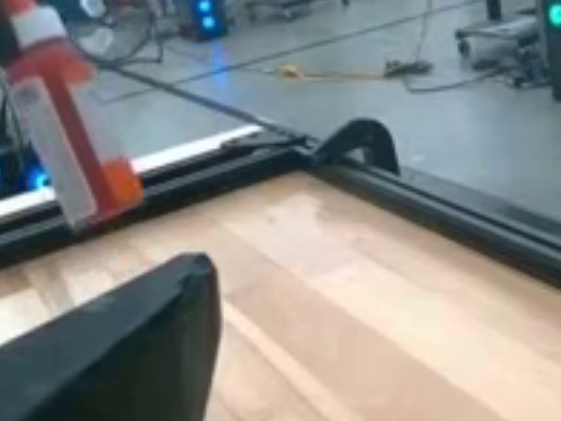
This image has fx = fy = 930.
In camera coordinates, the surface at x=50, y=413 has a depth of 77 mm.
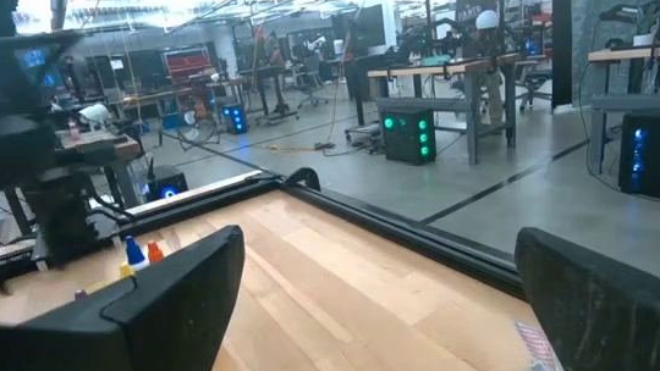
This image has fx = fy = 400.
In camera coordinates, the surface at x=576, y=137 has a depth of 3366 mm.
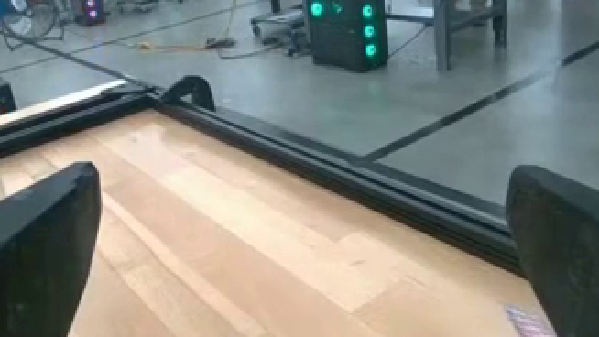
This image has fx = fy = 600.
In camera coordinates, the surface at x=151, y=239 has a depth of 483 mm.
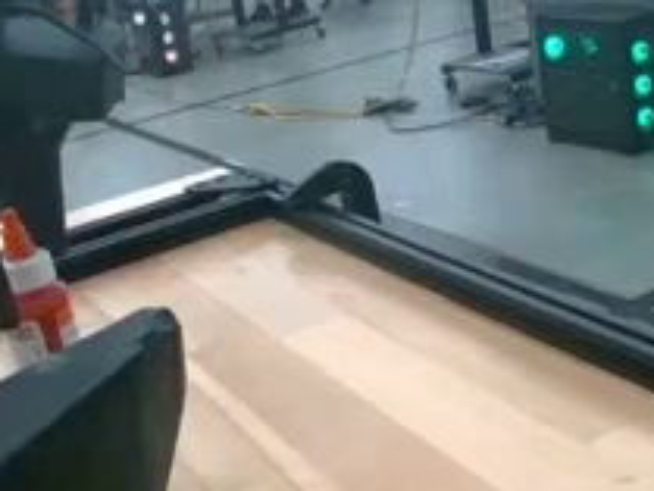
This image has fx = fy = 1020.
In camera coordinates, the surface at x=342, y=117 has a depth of 4239 mm.
